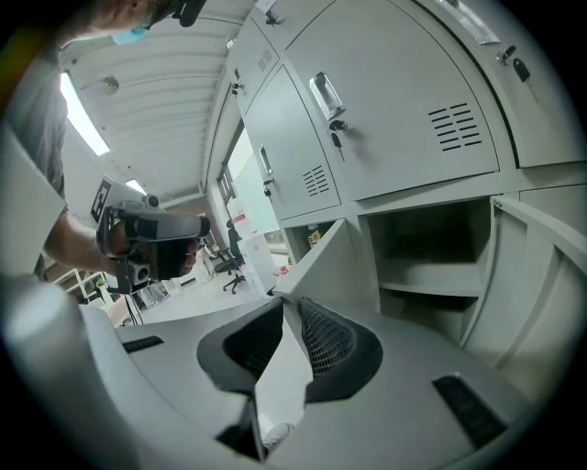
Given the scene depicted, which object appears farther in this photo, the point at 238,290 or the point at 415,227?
the point at 238,290

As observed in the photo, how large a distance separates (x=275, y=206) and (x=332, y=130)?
32.6 centimetres

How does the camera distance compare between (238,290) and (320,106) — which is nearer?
(320,106)

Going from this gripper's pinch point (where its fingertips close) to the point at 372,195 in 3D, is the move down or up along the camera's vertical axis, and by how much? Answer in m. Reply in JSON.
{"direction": "up", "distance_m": 0.121}

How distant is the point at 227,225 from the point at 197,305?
165.6 centimetres

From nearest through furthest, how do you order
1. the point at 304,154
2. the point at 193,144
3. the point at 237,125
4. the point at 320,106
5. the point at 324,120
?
the point at 320,106, the point at 324,120, the point at 304,154, the point at 237,125, the point at 193,144

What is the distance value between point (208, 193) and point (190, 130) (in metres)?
2.41

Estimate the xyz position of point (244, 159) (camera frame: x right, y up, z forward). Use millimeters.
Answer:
(-875, 1353, 2290)

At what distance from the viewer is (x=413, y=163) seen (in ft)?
0.52

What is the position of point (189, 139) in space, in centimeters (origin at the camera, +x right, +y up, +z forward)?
(-197.0, 178.8, 199.8)

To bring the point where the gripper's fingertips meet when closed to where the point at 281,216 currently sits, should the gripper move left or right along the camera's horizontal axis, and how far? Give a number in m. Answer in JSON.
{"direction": "left", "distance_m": 0.035}

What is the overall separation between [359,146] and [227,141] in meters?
2.94

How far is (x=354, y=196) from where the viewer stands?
0.818 ft

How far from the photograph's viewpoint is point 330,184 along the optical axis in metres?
0.30

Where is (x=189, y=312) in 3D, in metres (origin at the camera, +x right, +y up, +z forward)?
(-1.827, -1.404, 1.936)

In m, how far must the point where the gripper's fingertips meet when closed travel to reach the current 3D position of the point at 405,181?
0.24

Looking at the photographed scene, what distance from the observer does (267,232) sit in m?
2.61

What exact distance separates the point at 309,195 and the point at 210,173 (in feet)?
13.17

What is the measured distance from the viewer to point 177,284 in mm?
3306

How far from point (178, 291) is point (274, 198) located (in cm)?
449.9

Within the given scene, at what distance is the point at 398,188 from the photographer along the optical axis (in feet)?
0.62

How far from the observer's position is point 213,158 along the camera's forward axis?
8.574 feet

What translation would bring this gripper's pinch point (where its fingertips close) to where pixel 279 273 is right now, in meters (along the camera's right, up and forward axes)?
(-0.119, -0.326, 1.191)

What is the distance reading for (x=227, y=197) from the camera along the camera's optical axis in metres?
3.53

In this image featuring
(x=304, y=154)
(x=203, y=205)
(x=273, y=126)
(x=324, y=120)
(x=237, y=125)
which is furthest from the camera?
(x=203, y=205)

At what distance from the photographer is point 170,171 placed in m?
2.55

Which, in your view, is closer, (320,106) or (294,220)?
(320,106)
